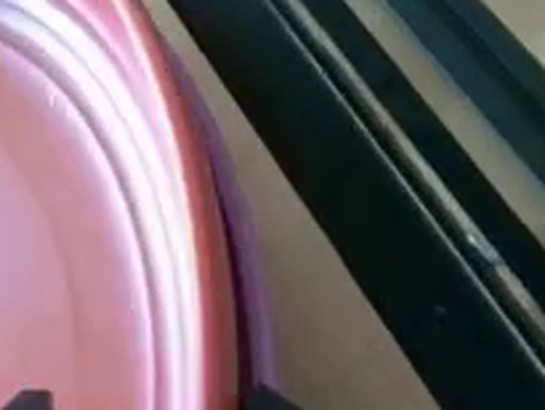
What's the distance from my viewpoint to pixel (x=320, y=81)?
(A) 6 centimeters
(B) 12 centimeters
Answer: (B) 12 centimeters
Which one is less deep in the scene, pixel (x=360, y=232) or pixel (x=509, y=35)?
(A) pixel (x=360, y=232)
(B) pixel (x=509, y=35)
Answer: (A) pixel (x=360, y=232)
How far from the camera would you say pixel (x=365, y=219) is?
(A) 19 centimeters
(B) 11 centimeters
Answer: (B) 11 centimeters
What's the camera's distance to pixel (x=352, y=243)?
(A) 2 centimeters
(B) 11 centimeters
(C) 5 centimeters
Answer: (B) 11 centimeters
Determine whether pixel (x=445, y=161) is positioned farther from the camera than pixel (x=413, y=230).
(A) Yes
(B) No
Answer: (A) Yes
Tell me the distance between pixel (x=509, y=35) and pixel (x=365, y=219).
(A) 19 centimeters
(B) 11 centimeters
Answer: (A) 19 centimeters
